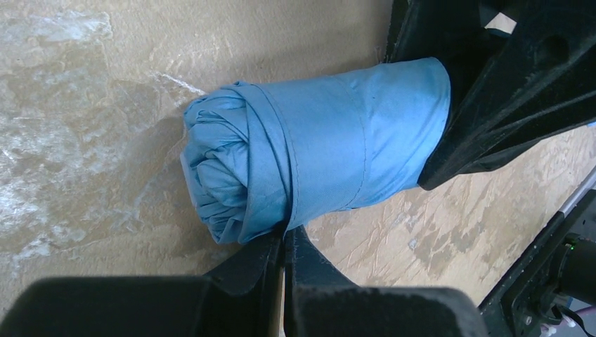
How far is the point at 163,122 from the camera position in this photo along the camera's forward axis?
0.117 metres

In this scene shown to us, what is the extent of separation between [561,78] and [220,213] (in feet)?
0.400

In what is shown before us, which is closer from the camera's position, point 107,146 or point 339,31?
point 107,146

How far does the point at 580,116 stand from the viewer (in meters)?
0.109

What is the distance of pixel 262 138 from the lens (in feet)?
0.300

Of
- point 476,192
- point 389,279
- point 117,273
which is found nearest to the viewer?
point 117,273

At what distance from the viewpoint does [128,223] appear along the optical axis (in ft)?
0.386

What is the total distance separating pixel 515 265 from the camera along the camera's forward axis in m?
0.300

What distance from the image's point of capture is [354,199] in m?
0.112

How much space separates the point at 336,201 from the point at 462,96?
0.066 meters

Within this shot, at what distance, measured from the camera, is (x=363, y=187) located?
109 millimetres

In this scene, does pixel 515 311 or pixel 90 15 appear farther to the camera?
pixel 515 311

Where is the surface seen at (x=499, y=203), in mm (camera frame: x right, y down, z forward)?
(172, 29, 262)

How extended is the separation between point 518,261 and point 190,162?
1.118ft

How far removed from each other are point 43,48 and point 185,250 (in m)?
0.088

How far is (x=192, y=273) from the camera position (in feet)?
0.441

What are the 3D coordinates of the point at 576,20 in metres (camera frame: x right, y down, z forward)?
(0.066, -0.036, 0.072)

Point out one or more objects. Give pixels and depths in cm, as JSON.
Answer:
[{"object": "umbrella", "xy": [352, 134], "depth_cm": 10.0}]
